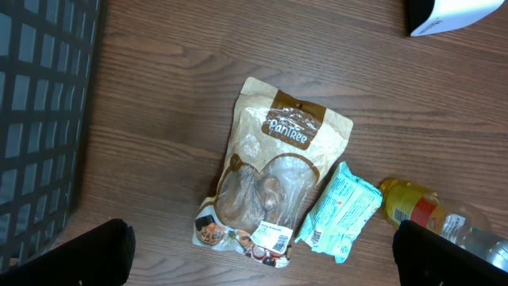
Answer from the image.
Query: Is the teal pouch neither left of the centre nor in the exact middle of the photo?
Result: yes
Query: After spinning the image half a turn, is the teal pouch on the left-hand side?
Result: yes
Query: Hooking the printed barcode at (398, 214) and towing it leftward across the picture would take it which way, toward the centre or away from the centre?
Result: toward the centre
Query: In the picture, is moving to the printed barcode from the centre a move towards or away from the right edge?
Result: towards
